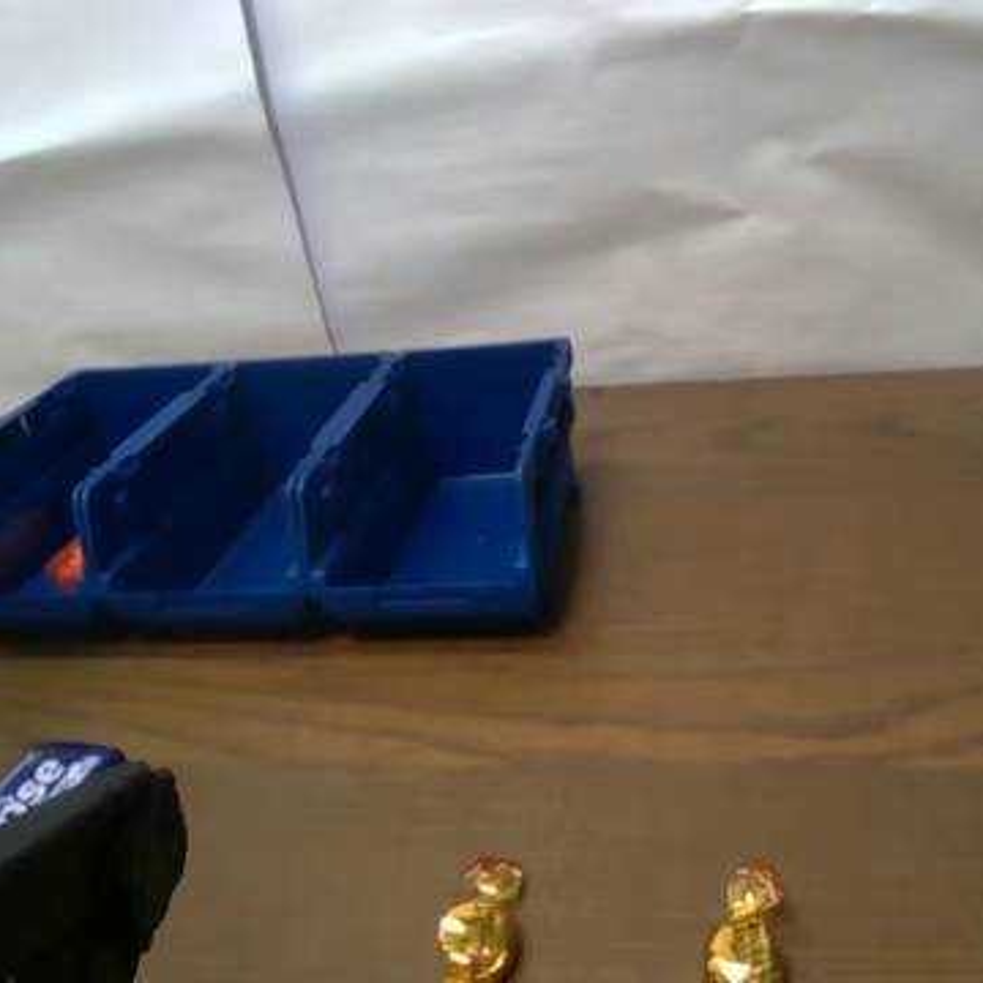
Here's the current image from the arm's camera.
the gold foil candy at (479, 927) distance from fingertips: 19.2 cm
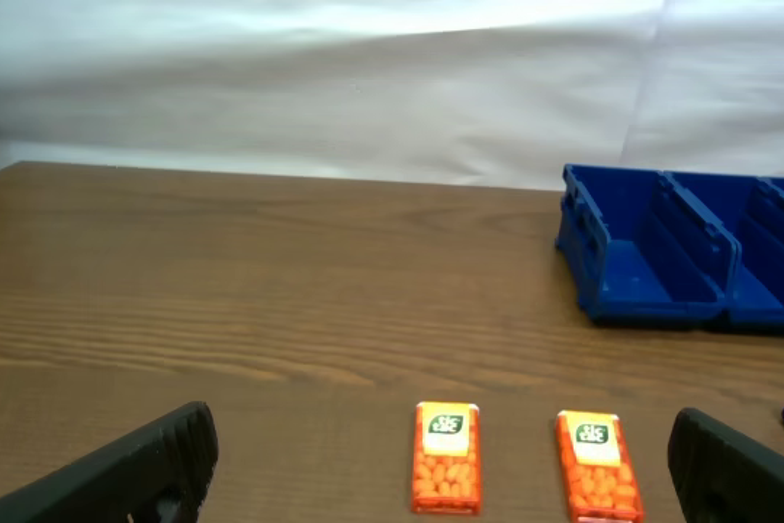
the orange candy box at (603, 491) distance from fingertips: 20.4 cm
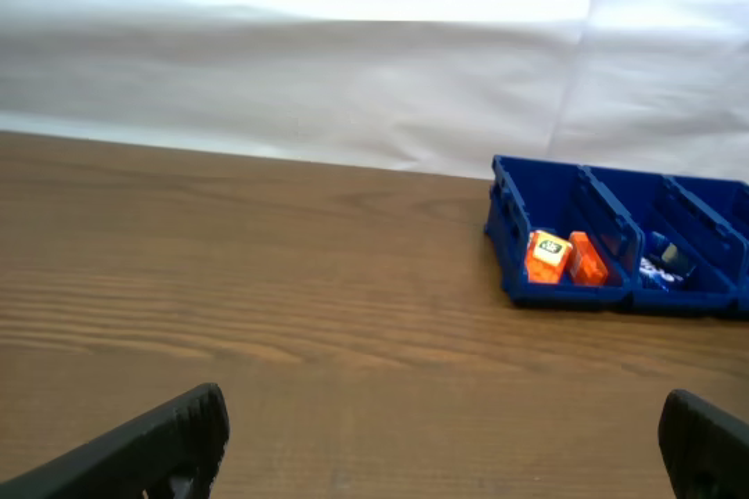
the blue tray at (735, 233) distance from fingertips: 39.6 cm
